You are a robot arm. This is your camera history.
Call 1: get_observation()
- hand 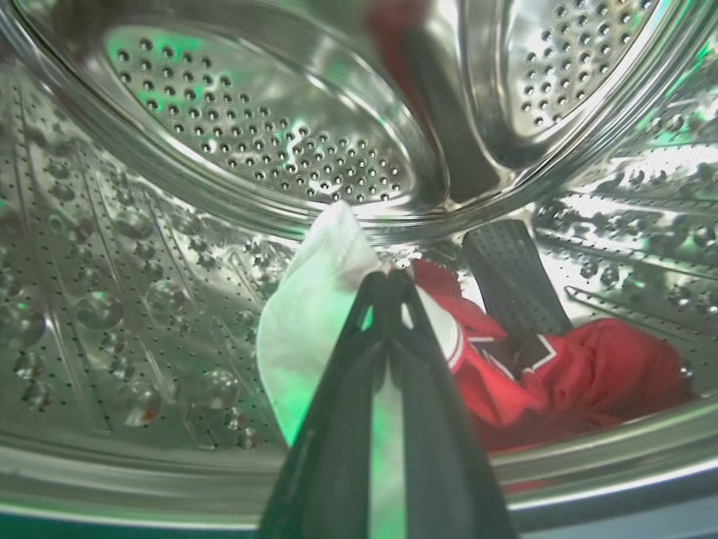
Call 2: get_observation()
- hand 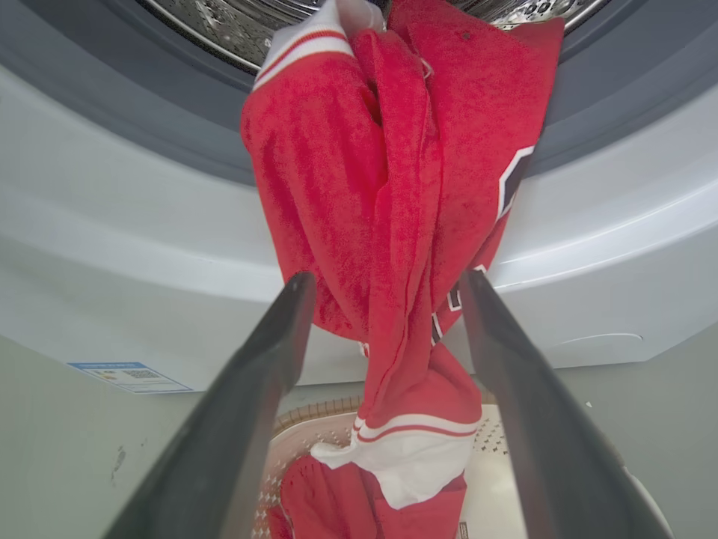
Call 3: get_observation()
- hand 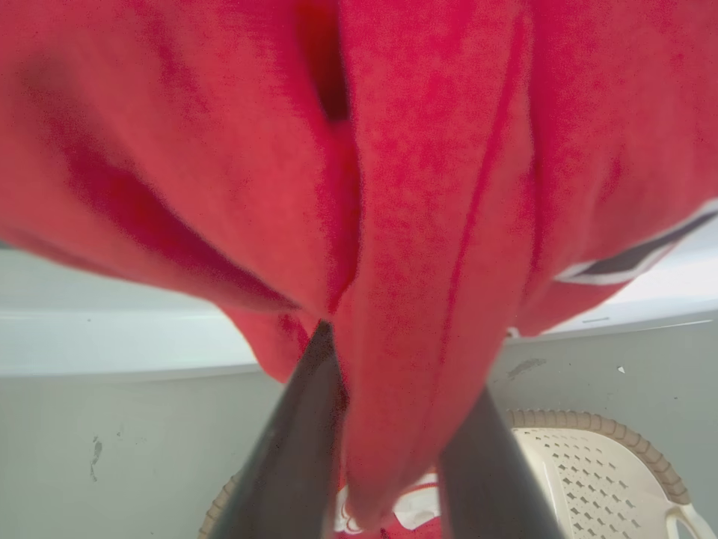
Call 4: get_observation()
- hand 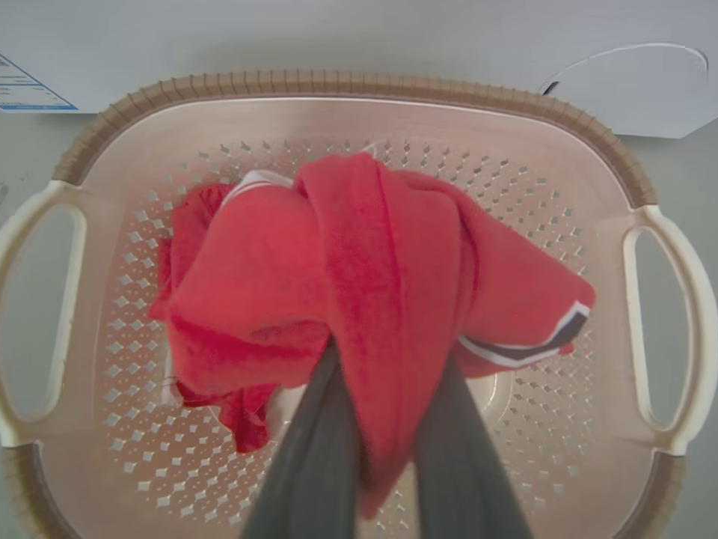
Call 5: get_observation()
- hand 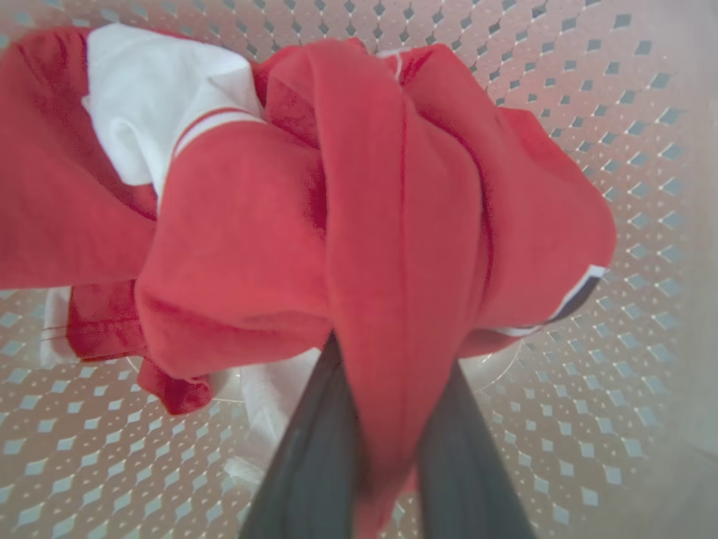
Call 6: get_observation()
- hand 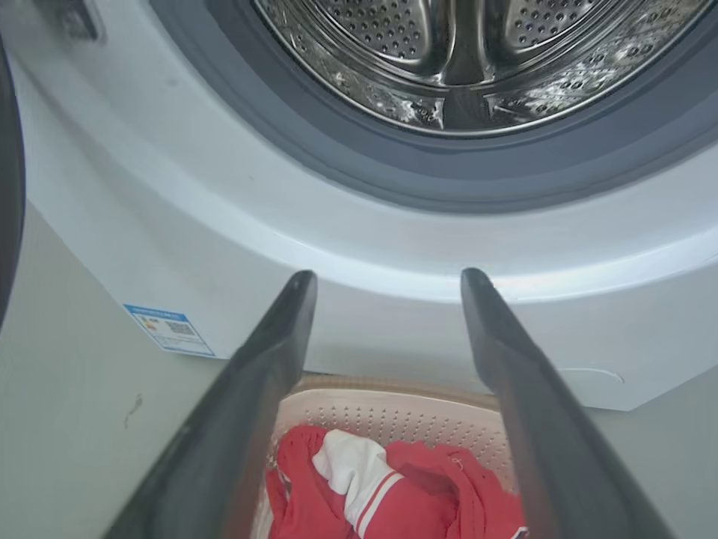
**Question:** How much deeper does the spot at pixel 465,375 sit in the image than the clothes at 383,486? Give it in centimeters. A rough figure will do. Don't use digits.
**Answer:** eight centimetres

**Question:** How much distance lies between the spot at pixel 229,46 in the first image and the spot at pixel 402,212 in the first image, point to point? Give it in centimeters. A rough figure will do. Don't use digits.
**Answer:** twenty-one centimetres

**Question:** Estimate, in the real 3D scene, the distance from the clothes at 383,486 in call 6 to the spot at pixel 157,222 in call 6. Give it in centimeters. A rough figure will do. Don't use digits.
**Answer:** twenty-nine centimetres

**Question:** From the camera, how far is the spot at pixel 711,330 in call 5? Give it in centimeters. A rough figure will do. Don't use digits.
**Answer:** twelve centimetres

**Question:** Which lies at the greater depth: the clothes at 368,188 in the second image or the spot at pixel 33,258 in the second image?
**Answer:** the spot at pixel 33,258 in the second image

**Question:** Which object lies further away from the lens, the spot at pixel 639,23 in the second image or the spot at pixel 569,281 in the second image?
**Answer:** the spot at pixel 569,281 in the second image

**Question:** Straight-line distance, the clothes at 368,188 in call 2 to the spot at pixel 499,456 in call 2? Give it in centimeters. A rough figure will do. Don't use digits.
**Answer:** thirty-five centimetres

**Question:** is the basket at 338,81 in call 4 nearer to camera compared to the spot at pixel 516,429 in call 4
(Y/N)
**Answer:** Y

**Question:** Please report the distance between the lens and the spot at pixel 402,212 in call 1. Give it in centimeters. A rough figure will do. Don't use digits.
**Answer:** thirty-eight centimetres

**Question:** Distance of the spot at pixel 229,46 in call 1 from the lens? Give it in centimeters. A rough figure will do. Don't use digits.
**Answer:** twenty-eight centimetres

